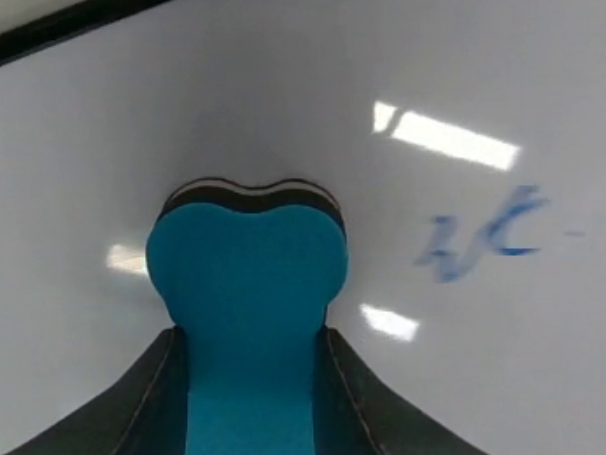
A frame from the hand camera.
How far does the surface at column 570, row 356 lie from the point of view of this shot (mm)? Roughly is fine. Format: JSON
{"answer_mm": 176}

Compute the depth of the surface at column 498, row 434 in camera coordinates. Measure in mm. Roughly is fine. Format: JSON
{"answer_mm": 184}

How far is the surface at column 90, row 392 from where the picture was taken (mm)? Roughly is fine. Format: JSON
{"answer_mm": 172}

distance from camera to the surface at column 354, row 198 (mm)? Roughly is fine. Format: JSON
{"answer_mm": 158}

